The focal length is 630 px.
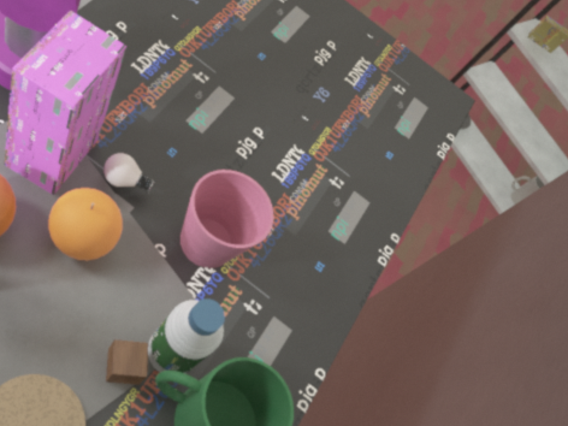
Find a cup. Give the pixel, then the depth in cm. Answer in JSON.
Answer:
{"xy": [225, 218], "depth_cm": 72.1}

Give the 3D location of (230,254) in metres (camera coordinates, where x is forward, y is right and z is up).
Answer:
(0.652, -0.056, -0.043)

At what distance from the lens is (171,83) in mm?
801

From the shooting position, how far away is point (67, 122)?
0.553 meters

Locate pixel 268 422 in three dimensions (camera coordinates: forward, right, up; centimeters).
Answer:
(60.8, -1.5, -20.3)

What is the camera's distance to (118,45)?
0.585 meters

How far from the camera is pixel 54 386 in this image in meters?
0.567

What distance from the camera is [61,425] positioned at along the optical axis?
555 millimetres

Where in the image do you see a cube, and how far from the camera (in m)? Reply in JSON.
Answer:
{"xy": [126, 362], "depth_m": 0.578}

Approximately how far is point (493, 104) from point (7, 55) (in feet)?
6.009

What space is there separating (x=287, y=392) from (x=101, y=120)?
1.135 ft

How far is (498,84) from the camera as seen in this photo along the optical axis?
226.6cm

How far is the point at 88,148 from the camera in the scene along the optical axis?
0.692 m

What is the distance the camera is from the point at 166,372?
1.839 feet
